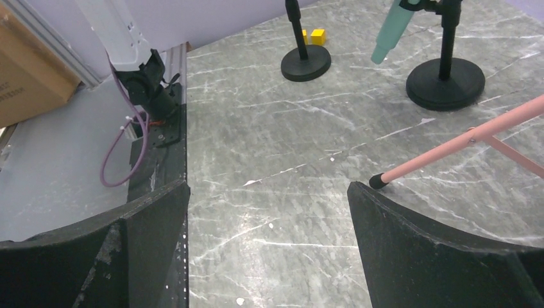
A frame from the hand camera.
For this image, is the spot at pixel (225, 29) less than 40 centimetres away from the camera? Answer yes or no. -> No.
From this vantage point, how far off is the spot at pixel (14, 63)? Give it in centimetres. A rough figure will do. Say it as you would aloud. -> Sixty-seven centimetres.
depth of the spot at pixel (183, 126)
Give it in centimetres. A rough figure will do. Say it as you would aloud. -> Sixty centimetres.
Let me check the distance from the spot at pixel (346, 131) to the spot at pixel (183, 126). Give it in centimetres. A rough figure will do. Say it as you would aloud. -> Thirty-four centimetres.
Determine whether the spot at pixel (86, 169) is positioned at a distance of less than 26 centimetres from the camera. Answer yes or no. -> No.
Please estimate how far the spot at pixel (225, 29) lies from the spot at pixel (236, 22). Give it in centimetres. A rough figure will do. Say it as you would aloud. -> Four centimetres.
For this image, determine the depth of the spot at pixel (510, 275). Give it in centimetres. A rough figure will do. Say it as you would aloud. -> Five centimetres.
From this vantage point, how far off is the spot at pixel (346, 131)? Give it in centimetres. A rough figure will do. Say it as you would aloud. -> Forty-seven centimetres.
